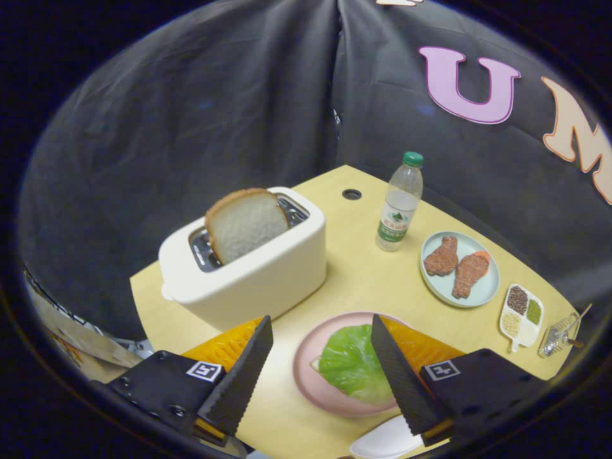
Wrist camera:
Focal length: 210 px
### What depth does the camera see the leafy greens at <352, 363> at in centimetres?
22.7 centimeters.

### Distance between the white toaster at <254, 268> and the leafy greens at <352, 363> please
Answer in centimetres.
20.3 centimeters.

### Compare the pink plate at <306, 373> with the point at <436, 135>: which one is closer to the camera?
The pink plate at <306, 373>.

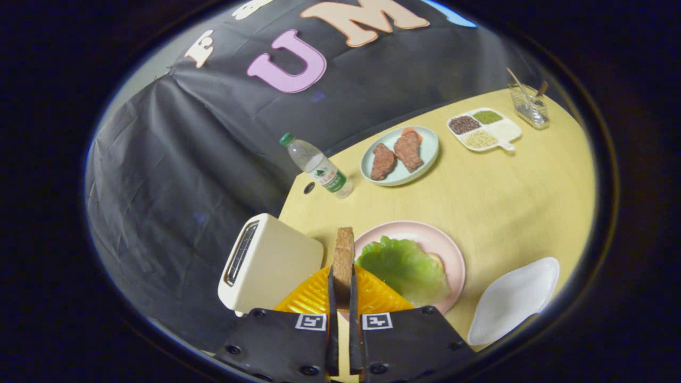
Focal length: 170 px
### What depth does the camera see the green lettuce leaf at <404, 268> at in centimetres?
19.8 centimeters.

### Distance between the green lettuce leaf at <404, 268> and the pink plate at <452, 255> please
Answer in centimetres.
7.0 centimeters.

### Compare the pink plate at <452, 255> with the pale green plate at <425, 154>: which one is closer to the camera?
The pink plate.

